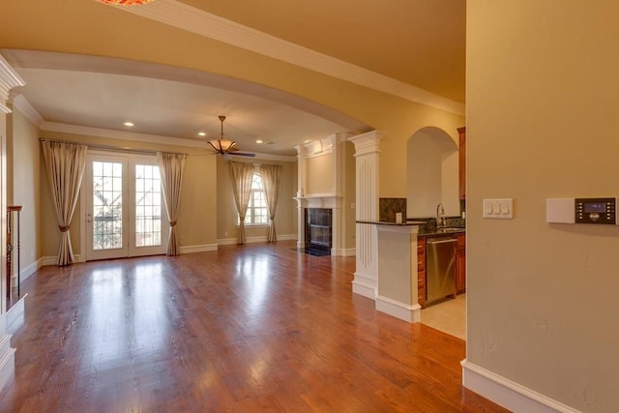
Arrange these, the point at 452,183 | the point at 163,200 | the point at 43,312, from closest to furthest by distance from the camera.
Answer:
the point at 43,312 → the point at 452,183 → the point at 163,200

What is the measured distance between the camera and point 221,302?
150 inches

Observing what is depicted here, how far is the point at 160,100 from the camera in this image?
468cm

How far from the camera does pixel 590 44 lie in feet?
4.87

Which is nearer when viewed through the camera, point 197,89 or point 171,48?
point 171,48

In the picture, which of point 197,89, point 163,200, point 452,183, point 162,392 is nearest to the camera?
point 162,392

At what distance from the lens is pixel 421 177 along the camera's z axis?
5238 mm

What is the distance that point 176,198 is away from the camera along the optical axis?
23.9 feet

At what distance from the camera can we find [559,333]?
160 centimetres

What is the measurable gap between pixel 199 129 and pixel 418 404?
252 inches

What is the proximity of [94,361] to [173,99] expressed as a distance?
3.78m

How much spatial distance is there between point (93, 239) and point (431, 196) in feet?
23.9

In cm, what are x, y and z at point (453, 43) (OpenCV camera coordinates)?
(155, -177, 311)

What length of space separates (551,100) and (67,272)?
23.9ft

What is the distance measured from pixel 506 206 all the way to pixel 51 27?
133 inches

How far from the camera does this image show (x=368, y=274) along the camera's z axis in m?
4.02

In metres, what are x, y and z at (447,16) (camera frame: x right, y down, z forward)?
(1.29, -1.77, 2.69)

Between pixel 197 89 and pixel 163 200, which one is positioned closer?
pixel 197 89

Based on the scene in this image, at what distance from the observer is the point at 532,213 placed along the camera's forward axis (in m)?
1.70

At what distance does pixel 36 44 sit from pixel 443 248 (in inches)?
173

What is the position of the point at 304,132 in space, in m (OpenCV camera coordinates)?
(-0.13, -1.78, 6.98)

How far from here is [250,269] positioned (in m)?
5.75

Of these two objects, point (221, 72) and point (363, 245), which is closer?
point (221, 72)
